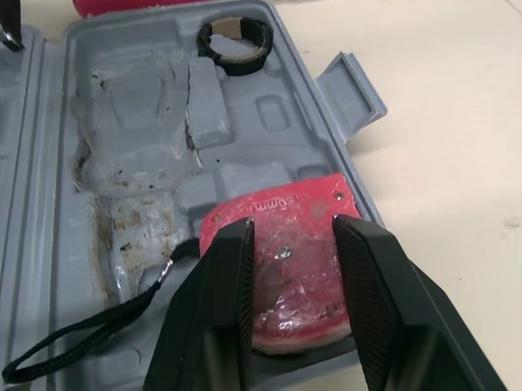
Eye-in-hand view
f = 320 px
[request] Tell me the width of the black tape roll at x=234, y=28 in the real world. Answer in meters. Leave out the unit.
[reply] 0.042
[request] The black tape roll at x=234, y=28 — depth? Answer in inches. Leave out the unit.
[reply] 7.6
